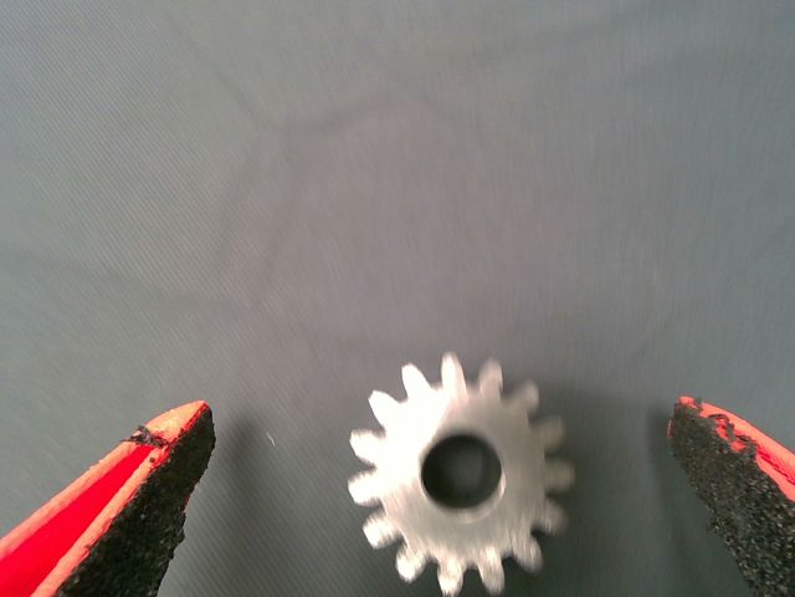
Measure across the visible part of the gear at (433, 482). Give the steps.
Physical span ≈ 4.0 cm
Edges: (357, 502), (544, 455)
Apparent span = √((544 - 357)² + (502 - 455)²) = 193 px
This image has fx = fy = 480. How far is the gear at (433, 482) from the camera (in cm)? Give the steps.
Depth = focal length · physical span / apparent span = 480 · 4.0 / 193 = 9.9 cm
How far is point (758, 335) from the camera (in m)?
0.116
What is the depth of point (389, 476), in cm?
9.6
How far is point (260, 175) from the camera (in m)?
0.126
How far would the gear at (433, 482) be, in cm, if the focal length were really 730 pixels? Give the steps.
Depth = focal length · physical span / apparent span = 730 · 4.0 / 193 = 15.1 cm
